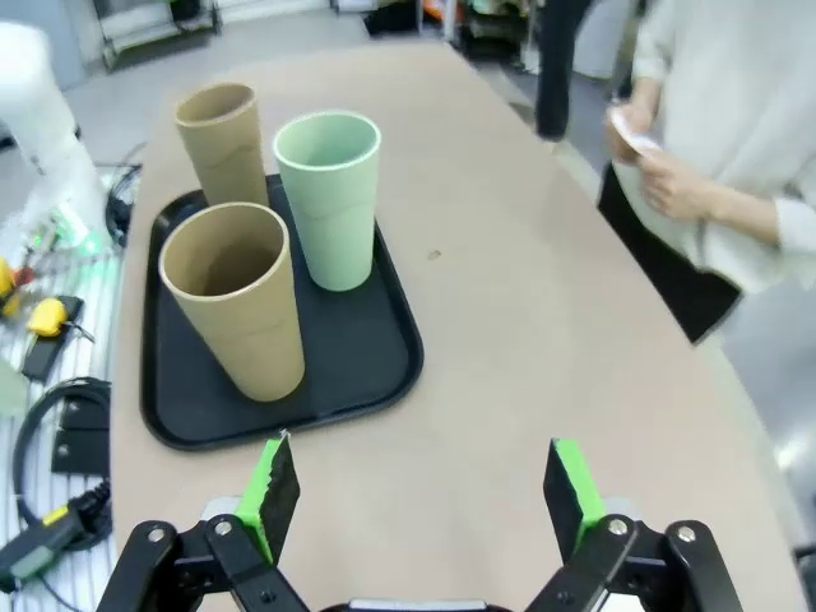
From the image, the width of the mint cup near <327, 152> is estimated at 7.4 cm.
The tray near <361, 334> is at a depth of 43.1 cm.
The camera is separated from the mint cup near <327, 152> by 39.6 cm.
